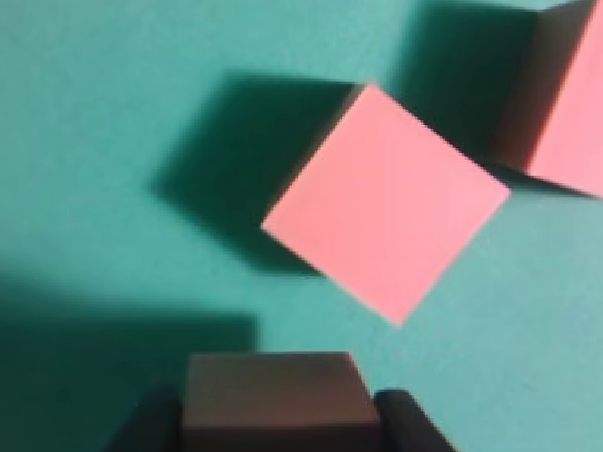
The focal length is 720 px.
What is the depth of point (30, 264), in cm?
15.7
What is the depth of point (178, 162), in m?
0.152
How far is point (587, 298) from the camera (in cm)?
15.5
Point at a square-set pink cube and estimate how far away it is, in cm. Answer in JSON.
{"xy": [385, 203], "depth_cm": 12.3}
